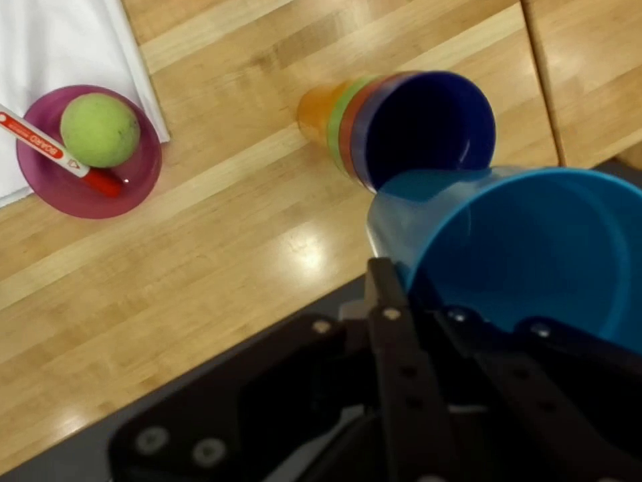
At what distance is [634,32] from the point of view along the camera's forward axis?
22.20 inches

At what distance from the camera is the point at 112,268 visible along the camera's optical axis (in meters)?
0.512

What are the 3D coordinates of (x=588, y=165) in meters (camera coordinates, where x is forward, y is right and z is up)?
(0.608, 0.327, 0.092)

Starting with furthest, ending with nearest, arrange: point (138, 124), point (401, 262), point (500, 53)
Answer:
point (500, 53), point (138, 124), point (401, 262)

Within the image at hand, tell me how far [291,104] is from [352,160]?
20.7cm

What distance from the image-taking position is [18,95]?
438mm

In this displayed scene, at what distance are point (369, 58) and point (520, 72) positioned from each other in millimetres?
177

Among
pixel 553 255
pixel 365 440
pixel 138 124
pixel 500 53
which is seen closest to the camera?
pixel 365 440

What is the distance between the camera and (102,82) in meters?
0.451

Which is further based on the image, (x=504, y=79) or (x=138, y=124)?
(x=504, y=79)

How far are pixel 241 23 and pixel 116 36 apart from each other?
114mm

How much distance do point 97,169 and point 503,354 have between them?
432 millimetres

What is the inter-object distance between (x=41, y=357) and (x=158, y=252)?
176mm

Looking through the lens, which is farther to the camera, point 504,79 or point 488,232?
point 504,79

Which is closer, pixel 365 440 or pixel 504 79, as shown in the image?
pixel 365 440

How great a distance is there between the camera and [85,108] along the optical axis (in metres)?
0.402

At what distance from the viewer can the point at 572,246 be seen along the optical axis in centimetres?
19.5

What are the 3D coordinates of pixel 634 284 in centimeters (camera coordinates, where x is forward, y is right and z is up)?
(17.1, 10.8, -1.5)

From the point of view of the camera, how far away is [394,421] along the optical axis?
8.4cm

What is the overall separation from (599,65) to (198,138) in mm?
458

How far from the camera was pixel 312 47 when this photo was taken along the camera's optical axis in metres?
0.486

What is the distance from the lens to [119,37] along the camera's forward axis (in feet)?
1.440

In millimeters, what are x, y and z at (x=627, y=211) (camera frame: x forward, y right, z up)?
(163, 101, 10)
